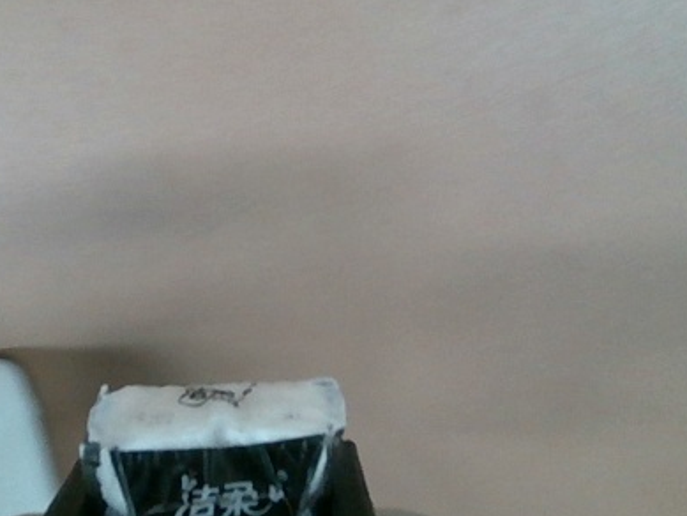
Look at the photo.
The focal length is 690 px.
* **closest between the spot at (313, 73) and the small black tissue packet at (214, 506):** the small black tissue packet at (214, 506)
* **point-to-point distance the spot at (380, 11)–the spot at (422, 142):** 0.051 m
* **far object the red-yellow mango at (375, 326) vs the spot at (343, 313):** no red-yellow mango visible
